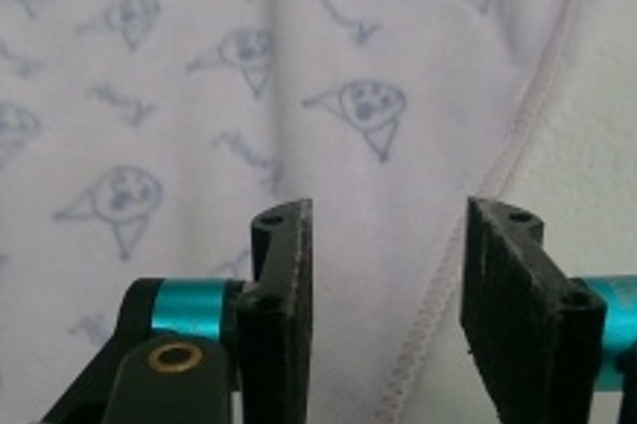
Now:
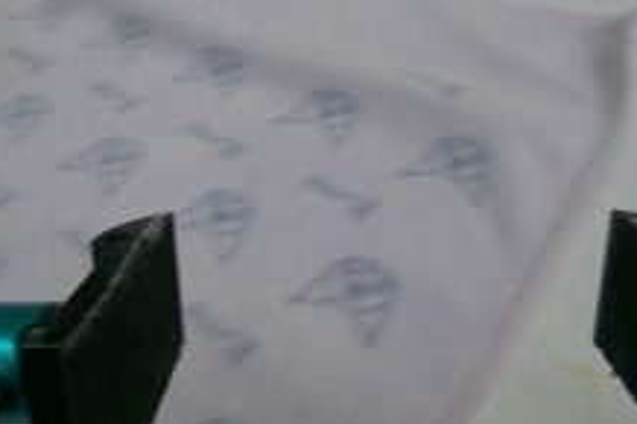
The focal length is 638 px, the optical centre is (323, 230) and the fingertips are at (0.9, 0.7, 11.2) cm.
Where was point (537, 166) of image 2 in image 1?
out of view
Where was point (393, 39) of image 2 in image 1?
out of view
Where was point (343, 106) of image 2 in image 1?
out of view
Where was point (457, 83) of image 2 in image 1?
out of view
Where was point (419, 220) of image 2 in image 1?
[429, 35]
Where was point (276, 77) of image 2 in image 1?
out of view
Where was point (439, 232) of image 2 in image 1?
[450, 43]
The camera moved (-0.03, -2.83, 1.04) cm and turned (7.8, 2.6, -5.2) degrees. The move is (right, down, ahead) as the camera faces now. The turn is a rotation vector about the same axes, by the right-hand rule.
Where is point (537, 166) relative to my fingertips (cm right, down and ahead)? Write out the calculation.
Same point in image 1: out of view, so can't triangulate
Depth ≈ 21.2 cm
Right of the camera = (x - centre x) * depth / focal length = (537 - 323) * 21.2 / 638 = 7.1 cm
Down from the camera = (y - centre y) * depth / focal length = (166 - 230) * 21.2 / 638 = -2.1 cm
Offset = (right, down, depth) - fingertips = (7.1, -2.1, 21.2) - (0.9, 0.7, 11.2) = (6.2, -2.8, 10.0) cm
Would closing now pinch that exact spot? no
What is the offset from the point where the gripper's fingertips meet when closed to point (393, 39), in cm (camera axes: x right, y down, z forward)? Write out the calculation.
Same point in image 1: out of view, so can't triangulate
Depth ≈ 26.8 cm
Right of the camera = (x - centre x) * depth / focal length = (393 - 323) * 26.8 / 638 = 2.9 cm
Down from the camera = (y - centre y) * depth / focal length = (39 - 230) * 26.8 / 638 = -8.0 cm
Offset = (right, down, depth) - fingertips = (2.9, -8.0, 26.8) - (0.9, 0.7, 11.2) = (2.0, -8.7, 15.6) cm
Would closing now pinch that exact spot? no
